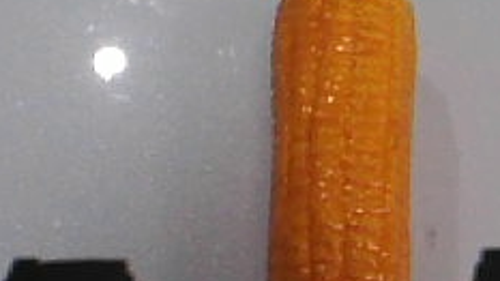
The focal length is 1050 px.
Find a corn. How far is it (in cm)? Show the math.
Pixel: (346, 191)
Opposite edges: (272, 196), (411, 199)
Size in pixels = √((411 − 272)² + (199 − 196)²) = 139 px
Physical size ≈ 3.7 cm
Distance = focal length × physical size ÷ size in pixels = 1050 × 3.7 ÷ 139 = 27.9 cm
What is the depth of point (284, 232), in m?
0.272
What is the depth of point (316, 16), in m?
0.297
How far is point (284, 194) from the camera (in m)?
0.278
